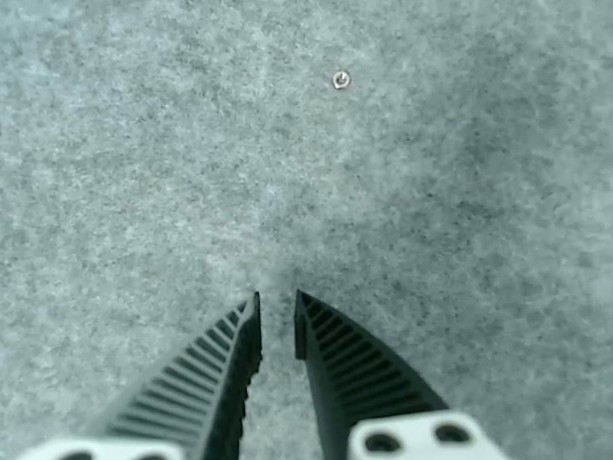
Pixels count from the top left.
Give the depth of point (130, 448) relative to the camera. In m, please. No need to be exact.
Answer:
~0.07 m
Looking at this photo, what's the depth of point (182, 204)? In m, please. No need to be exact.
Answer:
~0.14 m
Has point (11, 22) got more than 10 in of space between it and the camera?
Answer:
nope
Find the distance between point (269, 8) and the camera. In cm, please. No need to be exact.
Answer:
~15 cm
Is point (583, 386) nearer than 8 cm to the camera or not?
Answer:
nope
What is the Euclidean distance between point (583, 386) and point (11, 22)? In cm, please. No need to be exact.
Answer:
~22 cm
